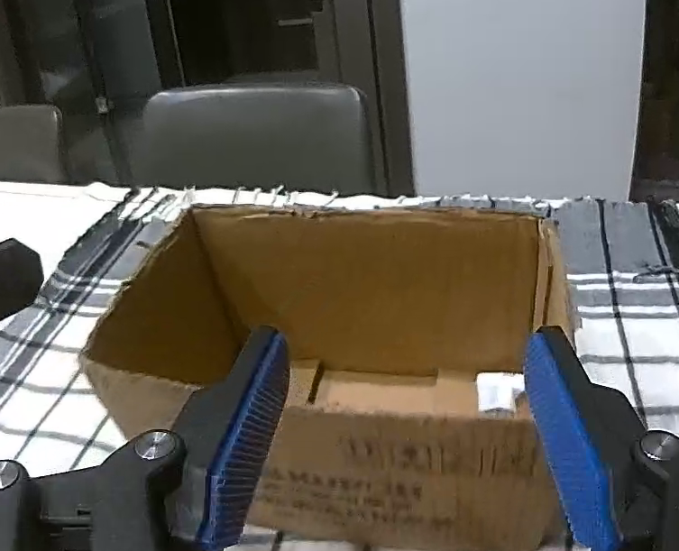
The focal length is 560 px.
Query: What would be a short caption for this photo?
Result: Gripper reaching toward an open box
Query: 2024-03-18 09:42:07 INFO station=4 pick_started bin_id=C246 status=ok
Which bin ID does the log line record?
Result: The log line records bin ID C246.
Query: Is the point located at <499, 393> set back farther from the camera than pixel <134, 98>? Yes or no?
Result: no
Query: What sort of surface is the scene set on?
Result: It is set on a table covered with a checked, fringed cloth.
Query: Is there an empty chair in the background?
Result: Yes, there is.
